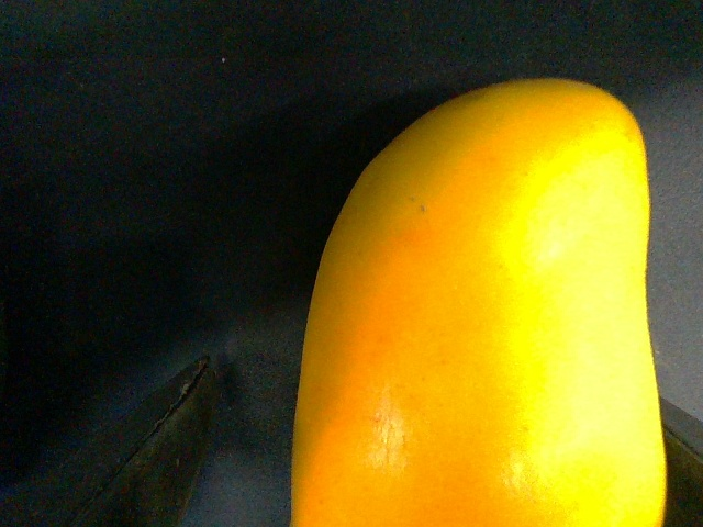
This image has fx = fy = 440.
The distance separating the mango located at (477, 392) from the fingertips is 4.1 cm.
